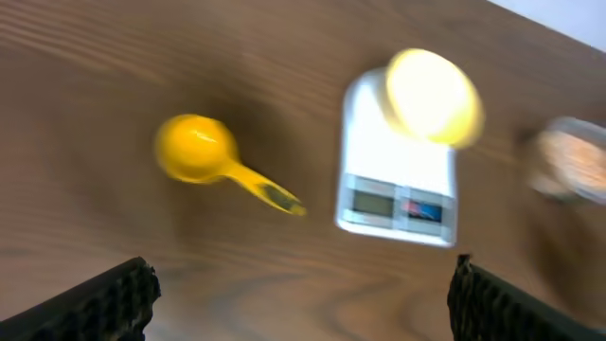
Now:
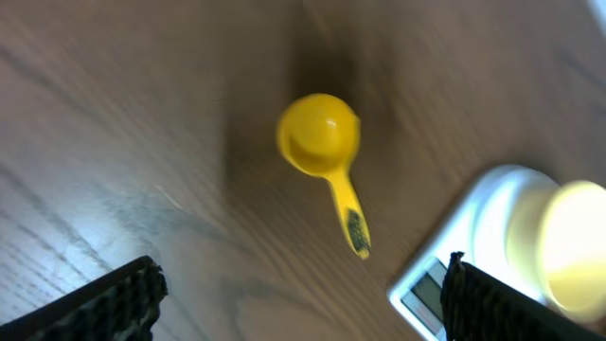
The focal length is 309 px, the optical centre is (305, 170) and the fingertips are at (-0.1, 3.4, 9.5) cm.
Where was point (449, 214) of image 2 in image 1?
[340, 138]
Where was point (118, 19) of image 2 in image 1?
out of view
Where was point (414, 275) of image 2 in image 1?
[344, 197]
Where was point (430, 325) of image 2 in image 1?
[383, 223]
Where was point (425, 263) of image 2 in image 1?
[346, 183]
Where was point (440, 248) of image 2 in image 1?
[348, 165]
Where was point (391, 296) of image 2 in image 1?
[340, 224]
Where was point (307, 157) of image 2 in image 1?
[201, 170]
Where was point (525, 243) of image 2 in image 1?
[393, 117]
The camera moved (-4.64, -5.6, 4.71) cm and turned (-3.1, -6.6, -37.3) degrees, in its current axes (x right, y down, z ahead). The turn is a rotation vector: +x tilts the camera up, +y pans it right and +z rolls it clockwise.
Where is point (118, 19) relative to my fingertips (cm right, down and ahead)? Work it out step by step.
Same point in image 1: out of view, so can't triangulate
Estimated depth ≈ 22.4 cm
Right of the camera ≈ -13.7 cm
Down from the camera ≈ -11.1 cm
From the fingertips = (right, down, depth) - fingertips = (-13.7, -11.1, 22.4) - (-0.1, 3.4, 9.5) = (-13.6, -14.5, 12.9) cm
Between the fingers? no
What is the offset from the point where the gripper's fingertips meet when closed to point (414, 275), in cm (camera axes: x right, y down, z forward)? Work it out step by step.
Same point in image 1: (344, 197)
Lens distortion: small
Corrected for the turn = (344, 197) rotated by (3.1, 6.6, 37.3) degrees = (358, 211)
Disparity in y = 211 - 275 = -64 px
Pixels from centre = 211 - 170 = 41 px
Depth = (focal length * move down - pixels from centre * move ahead) / disparity = (309 * (-5.6) - 41 * 4.71) / (-64) = (-1730.4 - 193.11) / (-64) = -1923.51 / (-64) = 30.1 cm
Right of the camera = (x - centre x) * depth / focal length = (414 - 305) * 30.1 / 309 = 10.6 cm
Down from the camera = (y - centre y) * depth / focal length = (275 - 170) * 30.1 / 309 = 10.2 cm
From the fingertips = (right, down, depth) - fingertips = (10.6, 10.2, 30.1) - (-0.1, 3.4, 9.5) = (10.7, 6.8, 20.6) cm
Between the fingers? no
